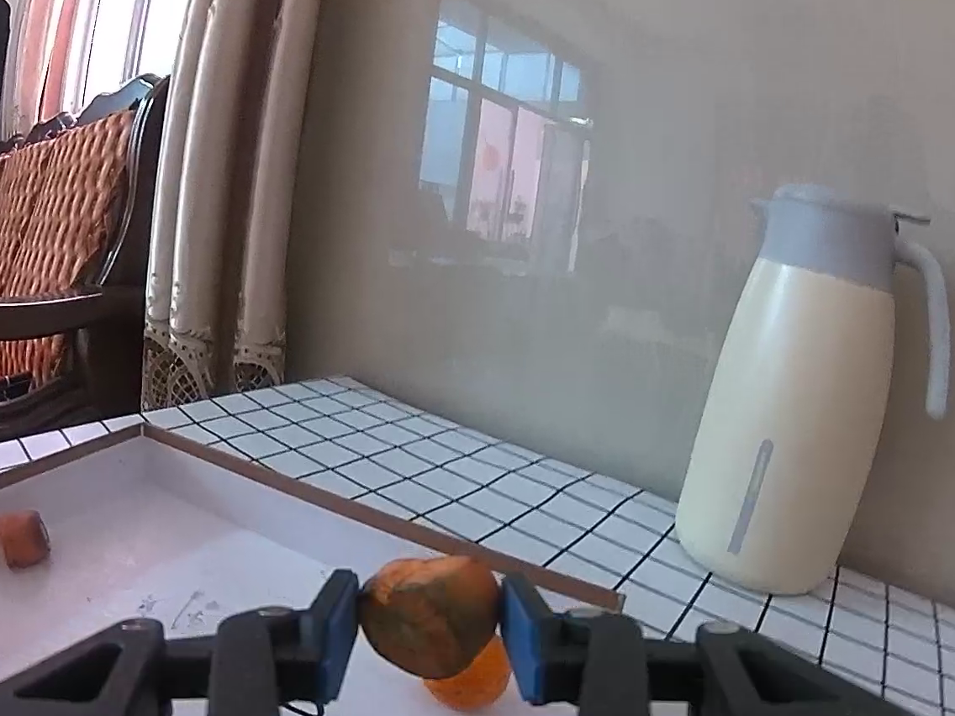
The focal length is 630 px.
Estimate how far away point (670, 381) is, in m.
0.521
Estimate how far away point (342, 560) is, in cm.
35.3
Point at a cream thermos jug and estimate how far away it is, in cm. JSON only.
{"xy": [788, 433], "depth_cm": 35.3}
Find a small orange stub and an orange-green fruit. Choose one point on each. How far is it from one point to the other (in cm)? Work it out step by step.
Small orange stub: pixel (23, 535), depth ~ 29.5 cm
Orange-green fruit: pixel (429, 615), depth ~ 13.2 cm
Gap across the image ~ 22.9 cm
Depth gap = 29.5 - 13.2 = 16.3 cm
Straight-line distance = sqrt(gap across the image**2 + depth gap**2) = sqrt(22.9**2 + 16.3**2) = 28.1 cm
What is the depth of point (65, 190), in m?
0.920
